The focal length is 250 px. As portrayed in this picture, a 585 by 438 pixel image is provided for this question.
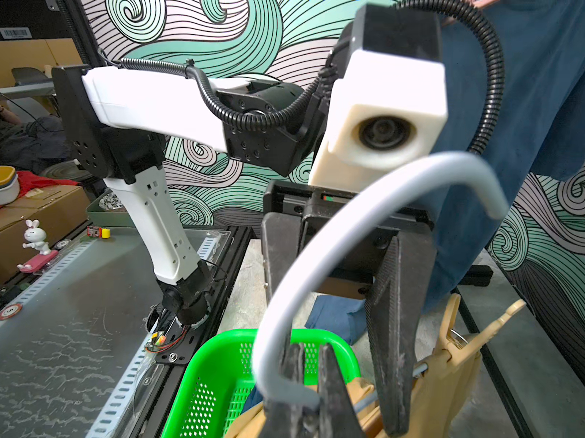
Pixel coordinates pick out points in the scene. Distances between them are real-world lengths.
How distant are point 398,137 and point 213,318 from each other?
1.924 ft

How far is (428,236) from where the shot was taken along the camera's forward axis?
0.426 feet

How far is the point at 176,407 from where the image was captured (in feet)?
1.164

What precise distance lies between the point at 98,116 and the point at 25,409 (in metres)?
0.508

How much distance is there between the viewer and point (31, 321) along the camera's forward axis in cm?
60.2

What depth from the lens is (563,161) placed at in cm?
38.0

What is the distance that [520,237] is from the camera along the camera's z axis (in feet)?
1.978

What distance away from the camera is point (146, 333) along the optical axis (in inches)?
21.96

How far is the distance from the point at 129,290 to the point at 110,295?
0.042 metres

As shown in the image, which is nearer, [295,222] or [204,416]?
[295,222]

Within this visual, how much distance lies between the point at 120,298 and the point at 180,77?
590 mm

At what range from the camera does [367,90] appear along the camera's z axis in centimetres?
7.5

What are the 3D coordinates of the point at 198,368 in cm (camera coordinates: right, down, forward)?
(-14.7, 22.1, 40.2)

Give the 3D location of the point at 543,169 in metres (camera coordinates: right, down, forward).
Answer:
(0.446, -0.082, 0.407)

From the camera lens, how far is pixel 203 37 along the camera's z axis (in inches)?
22.02

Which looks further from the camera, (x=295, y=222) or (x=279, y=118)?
(x=279, y=118)

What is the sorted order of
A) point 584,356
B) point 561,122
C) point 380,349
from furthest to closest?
1. point 584,356
2. point 561,122
3. point 380,349
